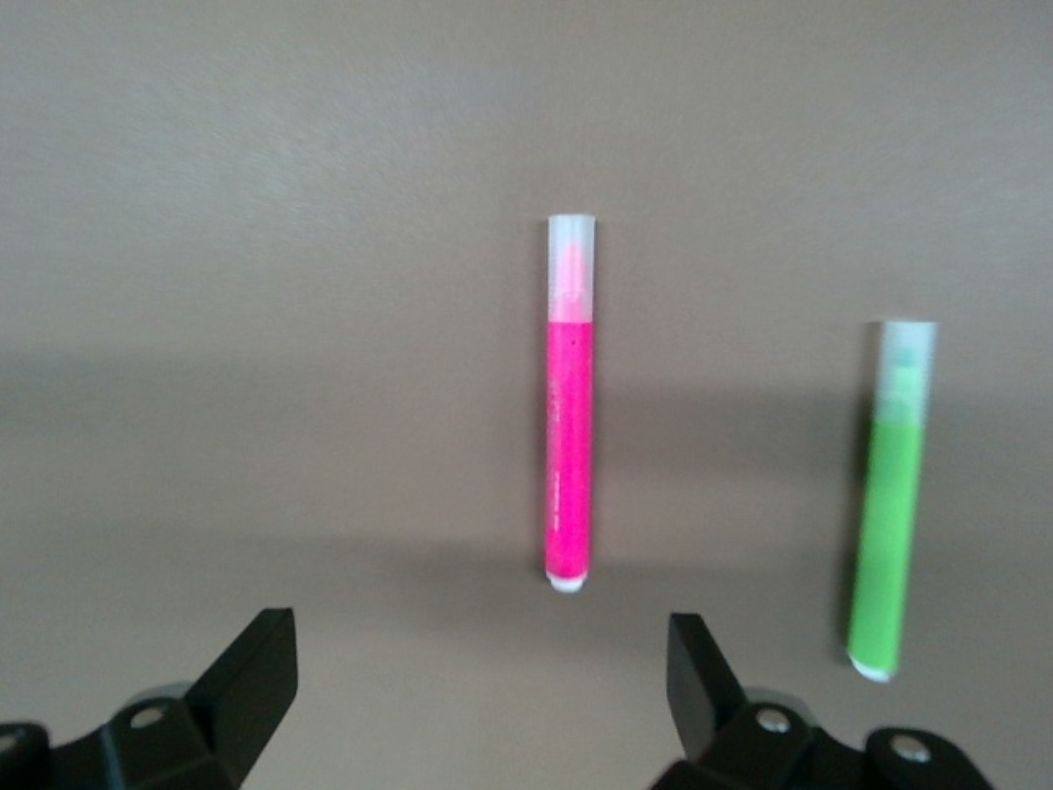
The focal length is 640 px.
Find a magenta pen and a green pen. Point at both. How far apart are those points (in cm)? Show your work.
Magenta pen: at (568, 420), depth ≈ 21.9 cm
Green pen: at (890, 494), depth ≈ 22.3 cm
Difference in the image plane ≈ 11.7 cm
Depth difference = 22.3 - 21.9 = 0.4 cm
Distance = √(difference in the image plane² + depth difference²) = √(11.7² + 0.4²) = 11.7 cm
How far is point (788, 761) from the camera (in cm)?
9.5
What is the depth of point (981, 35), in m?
0.204
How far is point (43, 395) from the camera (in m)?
0.233
